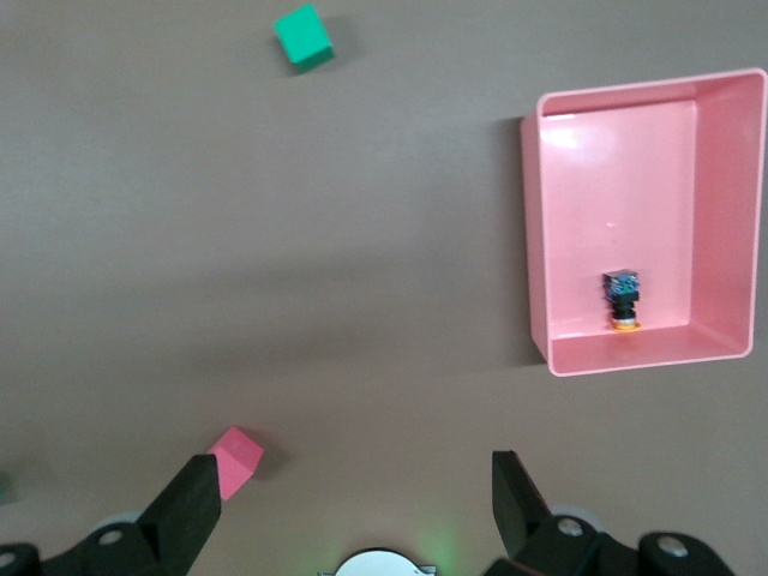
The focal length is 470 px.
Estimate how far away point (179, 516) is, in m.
0.12
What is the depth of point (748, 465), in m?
0.69
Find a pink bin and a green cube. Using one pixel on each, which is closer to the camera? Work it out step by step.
Pink bin: at (643, 173), depth ~ 60.1 cm
Green cube: at (307, 47), depth ~ 52.8 cm
Comparison: 52.8 < 60.1
Closer to the camera: green cube
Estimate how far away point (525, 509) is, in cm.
11.4
